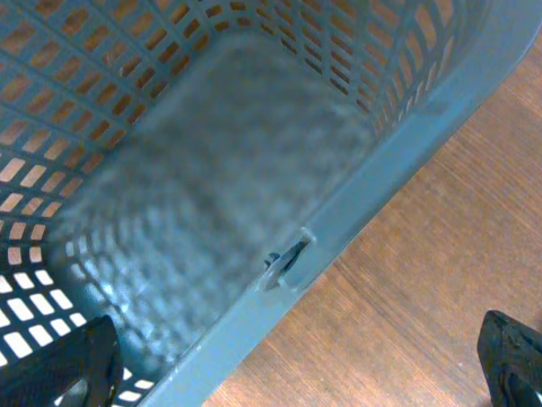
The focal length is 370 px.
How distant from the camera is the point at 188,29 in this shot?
39.4 centimetres

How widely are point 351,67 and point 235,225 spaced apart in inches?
7.76

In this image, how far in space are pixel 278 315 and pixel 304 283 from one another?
0.053 feet

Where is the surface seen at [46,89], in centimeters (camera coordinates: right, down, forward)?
(-19.2, -9.8, 33.0)

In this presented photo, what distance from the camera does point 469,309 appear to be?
36.0 centimetres

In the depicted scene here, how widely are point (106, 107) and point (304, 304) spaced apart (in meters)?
0.290

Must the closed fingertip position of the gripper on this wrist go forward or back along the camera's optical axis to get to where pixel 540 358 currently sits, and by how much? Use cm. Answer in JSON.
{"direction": "back", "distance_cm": 2.8}

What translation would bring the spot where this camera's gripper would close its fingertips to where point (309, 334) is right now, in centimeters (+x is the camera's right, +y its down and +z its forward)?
(3.6, 10.8, 30.0)

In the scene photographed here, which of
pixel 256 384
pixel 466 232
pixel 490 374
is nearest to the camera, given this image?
pixel 490 374

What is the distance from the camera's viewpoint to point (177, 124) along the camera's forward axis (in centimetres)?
42.6

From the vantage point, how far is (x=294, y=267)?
126mm

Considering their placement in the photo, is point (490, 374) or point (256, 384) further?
point (256, 384)

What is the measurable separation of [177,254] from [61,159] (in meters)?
0.151

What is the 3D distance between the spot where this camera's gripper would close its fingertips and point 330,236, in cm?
4.0

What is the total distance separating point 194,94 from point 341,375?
34.9 cm

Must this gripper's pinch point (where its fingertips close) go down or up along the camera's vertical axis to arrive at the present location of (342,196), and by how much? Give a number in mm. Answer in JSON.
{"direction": "up", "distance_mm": 37}

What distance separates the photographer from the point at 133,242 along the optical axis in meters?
0.421

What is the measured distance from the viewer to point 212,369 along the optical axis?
0.135 metres

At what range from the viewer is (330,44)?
1.058 ft

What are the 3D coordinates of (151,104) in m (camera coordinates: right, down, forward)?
(-0.132, -0.111, 0.423)

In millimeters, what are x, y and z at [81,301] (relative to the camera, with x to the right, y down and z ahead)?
(-207, 108, 419)

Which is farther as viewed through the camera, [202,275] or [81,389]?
[202,275]

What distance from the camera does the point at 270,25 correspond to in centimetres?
38.9

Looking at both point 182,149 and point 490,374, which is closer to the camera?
point 490,374

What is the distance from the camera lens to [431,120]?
0.126m

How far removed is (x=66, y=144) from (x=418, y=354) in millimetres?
416

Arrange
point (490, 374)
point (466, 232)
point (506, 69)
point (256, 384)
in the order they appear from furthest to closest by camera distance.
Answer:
point (256, 384) → point (466, 232) → point (506, 69) → point (490, 374)
